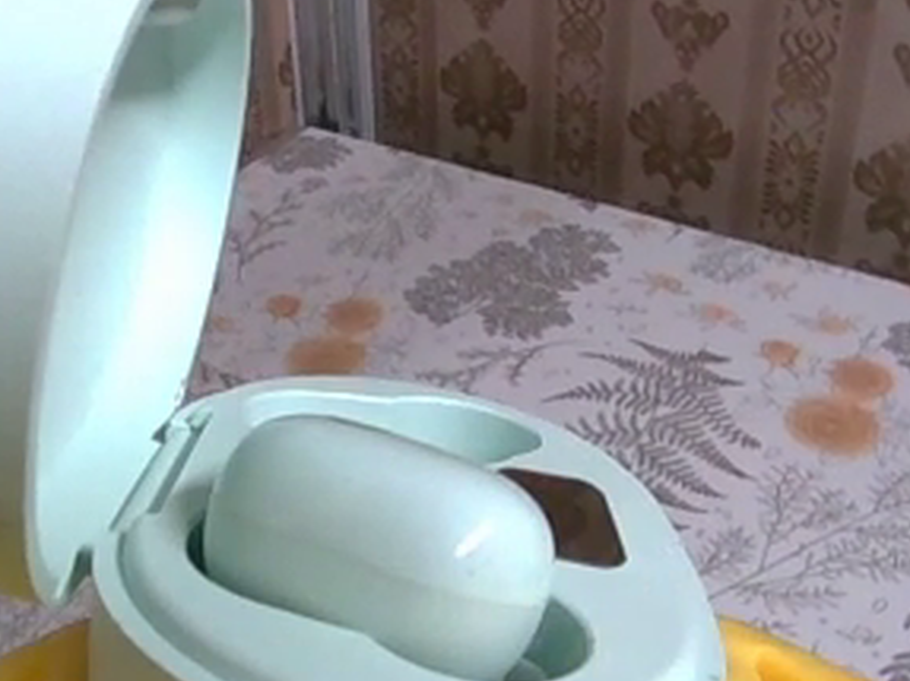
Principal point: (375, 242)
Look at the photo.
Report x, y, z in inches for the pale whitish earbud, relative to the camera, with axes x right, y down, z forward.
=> (-0.1, 0.6, 2.6)
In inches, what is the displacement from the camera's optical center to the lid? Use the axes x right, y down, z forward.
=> (-0.5, -0.2, 2.3)
